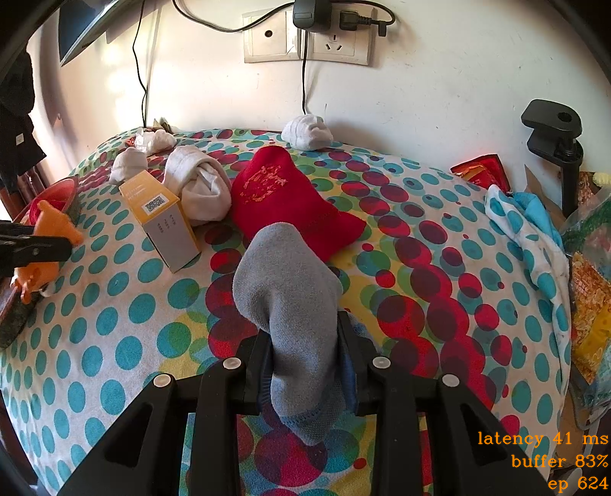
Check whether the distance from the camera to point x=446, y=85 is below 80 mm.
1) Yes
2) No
2) No
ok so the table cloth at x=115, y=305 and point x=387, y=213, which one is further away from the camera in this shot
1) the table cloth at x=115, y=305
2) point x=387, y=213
2) point x=387, y=213
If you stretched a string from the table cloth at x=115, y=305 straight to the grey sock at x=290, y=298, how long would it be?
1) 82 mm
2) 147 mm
2) 147 mm
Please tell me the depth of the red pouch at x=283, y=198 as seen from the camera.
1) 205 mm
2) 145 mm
2) 145 mm
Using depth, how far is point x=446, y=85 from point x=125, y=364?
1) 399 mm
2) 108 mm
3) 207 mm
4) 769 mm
1) 399 mm
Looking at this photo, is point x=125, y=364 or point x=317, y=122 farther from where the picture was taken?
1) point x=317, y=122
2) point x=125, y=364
1) point x=317, y=122
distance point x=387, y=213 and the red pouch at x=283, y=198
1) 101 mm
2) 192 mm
1) 101 mm
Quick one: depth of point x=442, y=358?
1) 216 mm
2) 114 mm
2) 114 mm
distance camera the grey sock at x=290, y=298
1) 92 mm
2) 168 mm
1) 92 mm
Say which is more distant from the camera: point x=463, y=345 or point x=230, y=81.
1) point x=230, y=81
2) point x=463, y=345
1) point x=230, y=81
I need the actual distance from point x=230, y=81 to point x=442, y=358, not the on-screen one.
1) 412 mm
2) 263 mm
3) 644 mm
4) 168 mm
1) 412 mm
